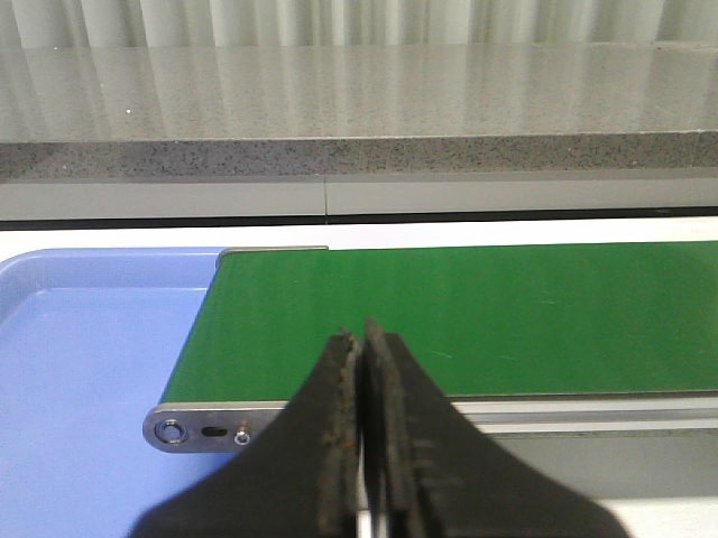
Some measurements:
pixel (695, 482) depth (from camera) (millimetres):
288
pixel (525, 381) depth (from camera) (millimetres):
269
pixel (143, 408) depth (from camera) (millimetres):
346
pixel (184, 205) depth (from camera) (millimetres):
583
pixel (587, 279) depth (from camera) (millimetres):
348
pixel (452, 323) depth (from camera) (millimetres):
312
